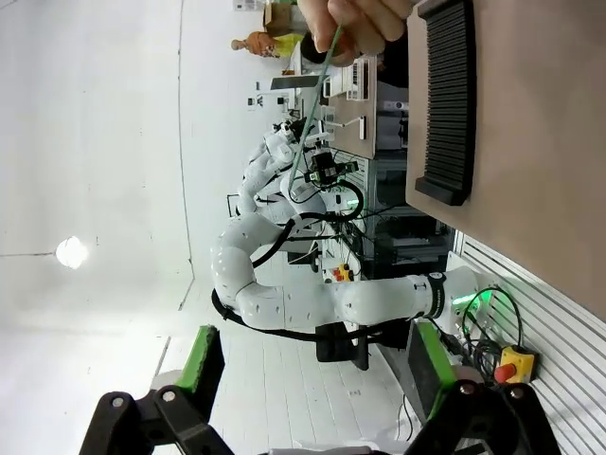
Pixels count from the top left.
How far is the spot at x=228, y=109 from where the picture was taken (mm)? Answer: The camera is 4726 mm from the spot at x=228, y=109.
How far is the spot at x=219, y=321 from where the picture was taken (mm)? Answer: The camera is 4264 mm from the spot at x=219, y=321.
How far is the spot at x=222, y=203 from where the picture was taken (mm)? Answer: The camera is 5211 mm from the spot at x=222, y=203.
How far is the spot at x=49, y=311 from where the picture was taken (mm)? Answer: The camera is 4006 mm from the spot at x=49, y=311.
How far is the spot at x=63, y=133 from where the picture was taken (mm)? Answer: The camera is 4220 mm from the spot at x=63, y=133.
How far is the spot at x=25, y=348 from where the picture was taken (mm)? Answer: The camera is 3112 mm from the spot at x=25, y=348.
